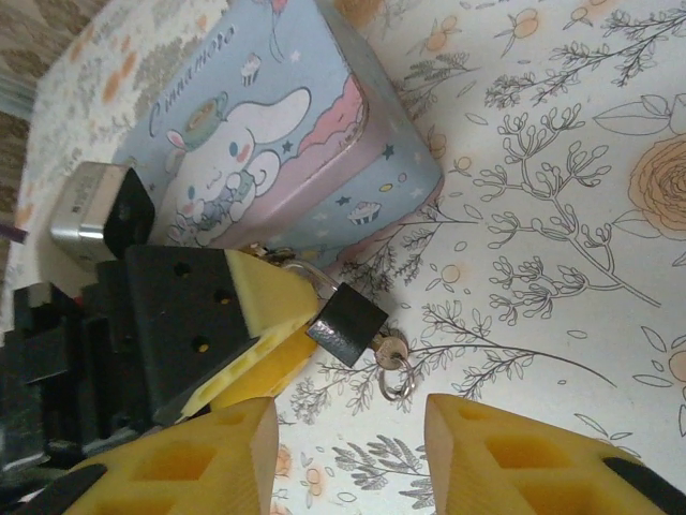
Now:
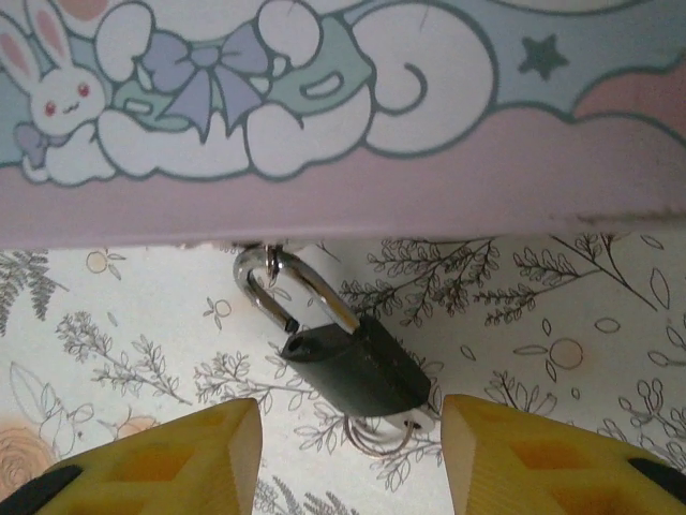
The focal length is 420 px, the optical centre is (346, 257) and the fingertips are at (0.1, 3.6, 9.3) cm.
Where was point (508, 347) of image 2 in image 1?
[422, 289]
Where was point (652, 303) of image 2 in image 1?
[473, 221]
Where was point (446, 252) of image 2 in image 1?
[371, 263]
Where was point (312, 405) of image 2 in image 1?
[348, 384]
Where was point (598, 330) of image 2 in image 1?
[458, 252]
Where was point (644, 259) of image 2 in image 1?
[457, 204]
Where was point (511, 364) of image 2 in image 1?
[428, 297]
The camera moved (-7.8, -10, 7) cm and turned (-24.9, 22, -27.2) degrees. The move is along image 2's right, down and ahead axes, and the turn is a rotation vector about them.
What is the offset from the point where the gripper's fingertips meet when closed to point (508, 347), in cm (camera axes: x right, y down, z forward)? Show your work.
Same point in image 1: (422, 289)
Lens distortion: small
Corrected for the turn = (422, 289) rotated by (24.9, -22, 27.2) degrees = (283, 98)
Parallax in y = 98 - 347 = -249 px
Pixels from centre = 98 - 257 = -159 px
Depth = (focal length * move down - pixels from centre * move ahead) / parallax = (420 * (-10) - (-159) * 7) / (-249) = (-4200 - (-1113)) / (-249) = -3087 / (-249) = 12.4 cm
Right of the camera = (x - centre x) * depth / focal length = (508 - 346) * 12.4 / 420 = 4.8 cm
Down from the camera = (y - centre y) * depth / focal length = (347 - 257) * 12.4 / 420 = 2.7 cm
From the fingertips = (right, down, depth) - fingertips = (4.8, 2.7, 12.4) - (0.1, 3.6, 9.3) = (4.7, -0.9, 3.1) cm
Would the fingertips close on that exact spot? no
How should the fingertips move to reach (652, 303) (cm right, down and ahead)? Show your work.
Same point in image 1: (473, 221)
Lens distortion: small
Corrected for the turn = (473, 221) rotated by (24.9, -22, 27.2) degrees = (365, 60)
Parallax in x = 365 - 652 = -287 px
Pixels from centre = 365 - 346 = 19 px
Depth = (focal length * move right - pixels from centre * move ahead) / parallax = (420 * (-7.8) - 19 * 7) / (-287) = (-3276 - 133) / (-287) = -3409 / (-287) = 11.9 cm
Right of the camera = (x - centre x) * depth / focal length = (652 - 346) * 11.9 / 420 = 8.7 cm
Down from the camera = (y - centre y) * depth / focal length = (303 - 257) * 11.9 / 420 = 1.3 cm
From the fingertips = (right, down, depth) - fingertips = (8.7, 1.3, 11.9) - (0.1, 3.6, 9.3) = (8.6, -2.3, 2.6) cm
Would the fingertips close on that exact spot? no
